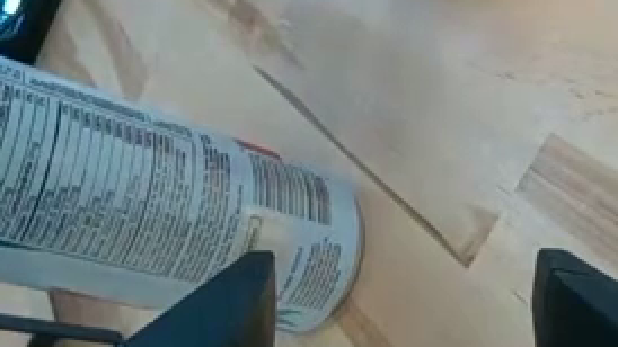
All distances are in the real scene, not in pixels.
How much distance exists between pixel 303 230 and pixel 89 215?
6.4 centimetres

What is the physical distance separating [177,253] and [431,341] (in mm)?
76

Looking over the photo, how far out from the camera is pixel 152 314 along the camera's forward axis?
35.2 centimetres

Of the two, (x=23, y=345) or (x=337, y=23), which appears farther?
(x=23, y=345)

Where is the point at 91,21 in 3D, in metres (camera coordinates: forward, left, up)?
(0.592, 0.172, 0.121)

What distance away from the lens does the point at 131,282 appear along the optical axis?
20.5cm

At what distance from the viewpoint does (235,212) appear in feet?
0.688

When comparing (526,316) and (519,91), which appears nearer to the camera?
(526,316)

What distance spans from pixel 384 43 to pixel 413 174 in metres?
0.058

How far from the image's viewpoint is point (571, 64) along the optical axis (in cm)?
19.4

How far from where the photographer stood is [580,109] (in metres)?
0.188

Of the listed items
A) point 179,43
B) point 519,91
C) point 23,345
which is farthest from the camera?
point 179,43

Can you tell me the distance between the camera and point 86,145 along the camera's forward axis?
186 mm

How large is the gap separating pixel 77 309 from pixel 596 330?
367 millimetres

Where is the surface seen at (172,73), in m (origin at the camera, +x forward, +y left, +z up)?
(0.422, 0.077, 0.057)

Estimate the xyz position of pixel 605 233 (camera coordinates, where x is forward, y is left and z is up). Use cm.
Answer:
(17.3, -7.2, -1.4)

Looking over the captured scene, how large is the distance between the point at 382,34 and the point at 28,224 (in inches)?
5.61

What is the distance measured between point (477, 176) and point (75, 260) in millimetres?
113

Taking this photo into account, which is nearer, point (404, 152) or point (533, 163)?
point (533, 163)

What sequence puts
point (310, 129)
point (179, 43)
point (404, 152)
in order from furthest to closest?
point (179, 43)
point (310, 129)
point (404, 152)

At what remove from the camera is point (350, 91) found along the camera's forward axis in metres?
0.274

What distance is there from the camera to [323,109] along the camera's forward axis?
0.286 meters

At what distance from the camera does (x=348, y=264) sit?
23.5 centimetres
